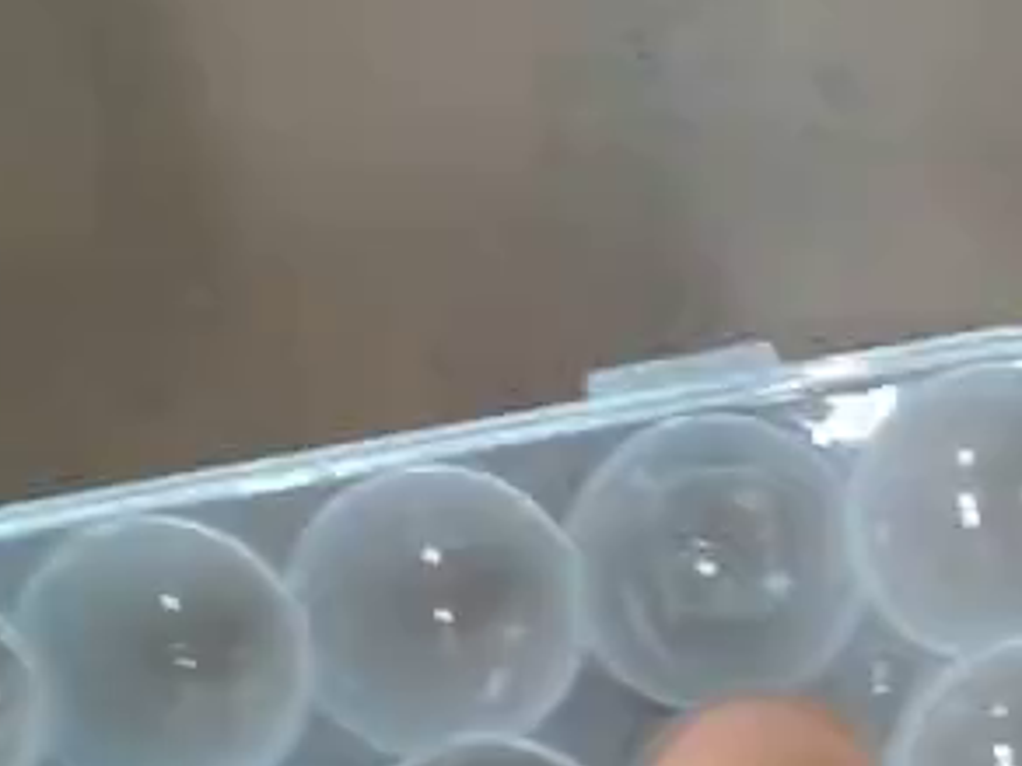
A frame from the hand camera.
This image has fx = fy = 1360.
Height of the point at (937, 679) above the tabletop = 2.2 cm
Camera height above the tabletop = 24.9 cm
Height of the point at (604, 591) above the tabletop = 2.2 cm
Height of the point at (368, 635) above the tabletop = 2.0 cm
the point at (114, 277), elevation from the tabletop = 0.0 cm
